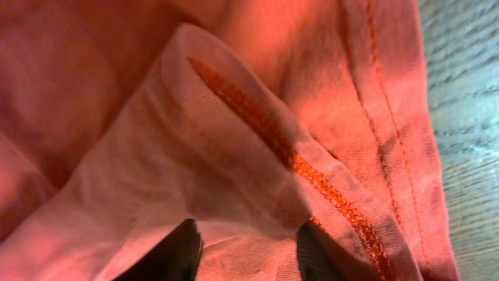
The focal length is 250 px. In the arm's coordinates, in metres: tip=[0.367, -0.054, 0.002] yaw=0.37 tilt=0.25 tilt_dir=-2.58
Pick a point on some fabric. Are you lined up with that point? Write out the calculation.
Fabric: pixel (242, 123)
Where the gripper would land: (248, 226)
Offset right in the picture: about -0.003 m
Offset up in the picture: about 0.041 m
Picture right, in the arm's axes = (cos(yaw), sin(yaw)) = (cos(0.37), sin(0.37)) = (0.932, 0.362)
Picture up, in the arm's axes = (-sin(yaw), cos(yaw)) = (-0.362, 0.932)
Move = offset right * picture right + offset up * picture up = -0.003 * (0.932, 0.362) + 0.041 * (-0.362, 0.932) = (-0.018, 0.037) m
New position = tip + move = (0.367, -0.054) + (-0.018, 0.037) = (0.349, -0.017) m
Length of the move = sqrt((-0.018)^2 + 0.037^2) = 0.041 m
Lined up (within 0.02 m)? 0.041 >= 0.02, so no
